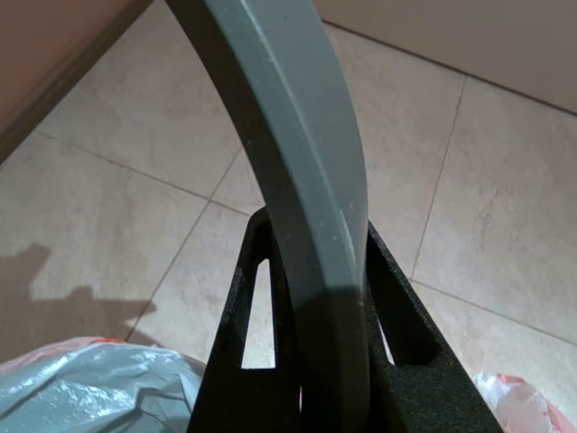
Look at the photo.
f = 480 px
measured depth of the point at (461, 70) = 34.6 inches
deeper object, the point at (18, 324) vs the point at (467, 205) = the point at (467, 205)
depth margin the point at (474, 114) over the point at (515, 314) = 8.4 inches
